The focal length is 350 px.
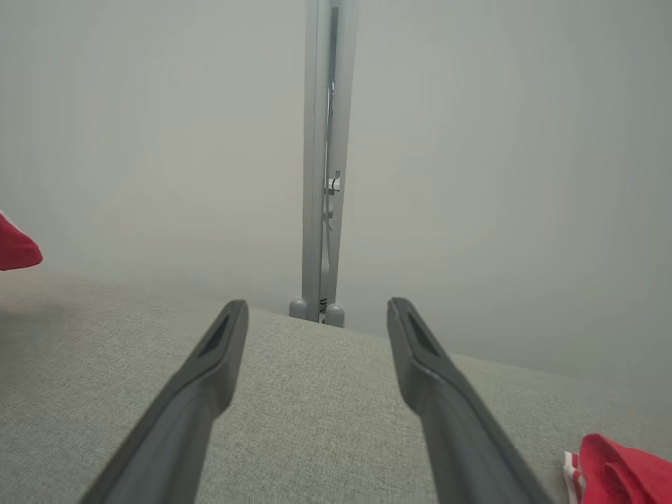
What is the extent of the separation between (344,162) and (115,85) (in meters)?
0.49

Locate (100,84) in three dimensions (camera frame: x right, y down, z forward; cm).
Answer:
(-47.3, -33.8, 67.9)

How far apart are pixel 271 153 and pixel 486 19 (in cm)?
36.8

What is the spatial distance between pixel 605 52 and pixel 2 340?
0.77 m

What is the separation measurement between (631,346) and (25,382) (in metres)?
0.79

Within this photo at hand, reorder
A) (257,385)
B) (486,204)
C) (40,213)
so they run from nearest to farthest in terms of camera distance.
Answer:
(257,385), (486,204), (40,213)

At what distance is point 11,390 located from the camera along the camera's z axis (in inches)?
9.59

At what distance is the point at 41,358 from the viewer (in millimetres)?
283

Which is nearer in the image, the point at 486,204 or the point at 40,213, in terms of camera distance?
the point at 486,204

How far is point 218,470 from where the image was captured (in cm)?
20.0

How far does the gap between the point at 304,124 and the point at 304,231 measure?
0.603ft

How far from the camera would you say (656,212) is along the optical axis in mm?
496

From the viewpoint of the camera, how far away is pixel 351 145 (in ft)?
1.94

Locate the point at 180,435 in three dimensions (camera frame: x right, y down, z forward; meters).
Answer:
(-0.030, 0.035, 0.061)

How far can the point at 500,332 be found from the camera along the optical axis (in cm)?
61.4

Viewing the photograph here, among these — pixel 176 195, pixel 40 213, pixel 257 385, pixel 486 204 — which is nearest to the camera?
pixel 257 385

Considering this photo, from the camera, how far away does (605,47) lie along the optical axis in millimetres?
461

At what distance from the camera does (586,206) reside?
0.52 m

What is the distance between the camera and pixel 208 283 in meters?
0.76

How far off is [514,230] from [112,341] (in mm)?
564

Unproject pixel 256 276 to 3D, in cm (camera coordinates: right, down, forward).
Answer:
(-16.8, 5.2, 71.7)

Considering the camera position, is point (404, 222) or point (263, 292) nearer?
point (404, 222)

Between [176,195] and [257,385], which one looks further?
[176,195]
